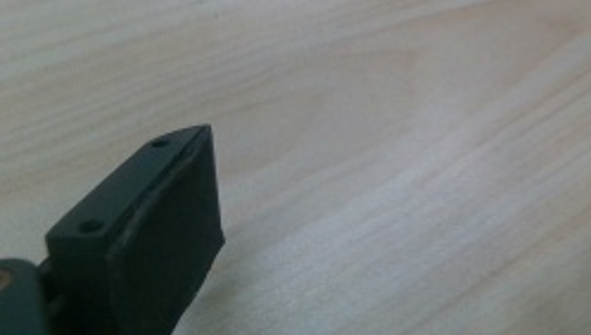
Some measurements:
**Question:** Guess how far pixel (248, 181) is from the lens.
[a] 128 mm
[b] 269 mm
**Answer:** [a]

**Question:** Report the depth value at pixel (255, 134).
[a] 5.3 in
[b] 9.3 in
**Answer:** [a]

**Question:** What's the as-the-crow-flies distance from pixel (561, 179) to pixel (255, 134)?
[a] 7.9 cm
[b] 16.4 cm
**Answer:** [a]

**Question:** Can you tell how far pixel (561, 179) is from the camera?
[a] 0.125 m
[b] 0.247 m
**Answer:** [a]

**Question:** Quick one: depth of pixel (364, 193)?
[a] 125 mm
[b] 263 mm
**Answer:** [a]

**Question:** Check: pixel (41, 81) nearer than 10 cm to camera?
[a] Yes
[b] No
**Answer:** [b]

